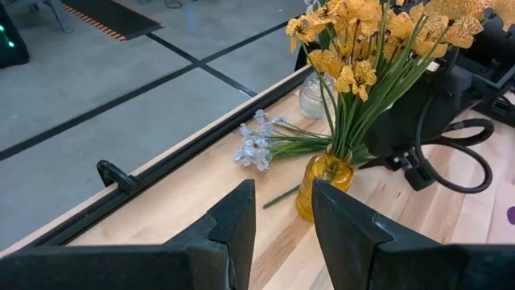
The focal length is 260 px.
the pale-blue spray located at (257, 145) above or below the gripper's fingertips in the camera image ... above
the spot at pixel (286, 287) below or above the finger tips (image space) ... below
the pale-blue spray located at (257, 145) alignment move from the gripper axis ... left: 15mm, down: 80mm
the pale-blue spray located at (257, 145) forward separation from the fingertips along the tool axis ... 288mm
